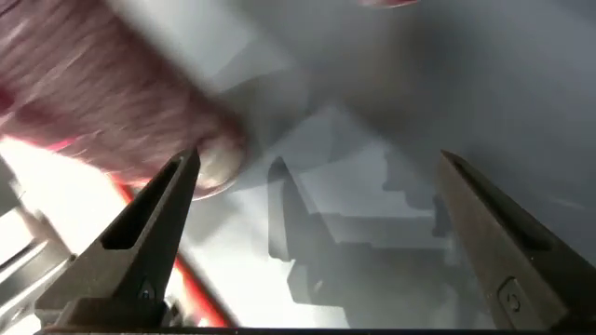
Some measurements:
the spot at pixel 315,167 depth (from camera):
20.4 centimetres.
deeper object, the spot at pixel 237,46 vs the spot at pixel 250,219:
The spot at pixel 237,46.
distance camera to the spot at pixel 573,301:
6.4 centimetres.
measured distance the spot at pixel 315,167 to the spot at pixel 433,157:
7.6 centimetres.
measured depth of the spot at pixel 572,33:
20.3 centimetres.
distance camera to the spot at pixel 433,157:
19.5 centimetres.
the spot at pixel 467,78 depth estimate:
20.7 centimetres.
